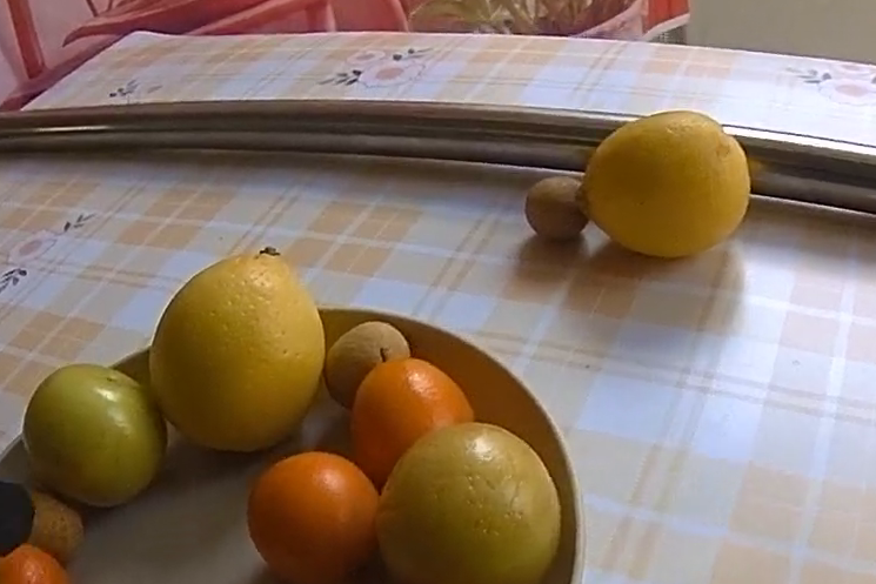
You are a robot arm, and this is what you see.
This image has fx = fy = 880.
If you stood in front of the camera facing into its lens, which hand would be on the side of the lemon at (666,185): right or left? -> left
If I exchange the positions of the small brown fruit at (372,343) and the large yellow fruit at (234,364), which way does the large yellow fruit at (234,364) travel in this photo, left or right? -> right
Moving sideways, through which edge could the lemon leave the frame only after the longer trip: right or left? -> left
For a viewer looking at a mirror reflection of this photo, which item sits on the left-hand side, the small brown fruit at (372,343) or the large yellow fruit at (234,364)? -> the small brown fruit
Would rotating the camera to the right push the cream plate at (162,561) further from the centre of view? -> yes
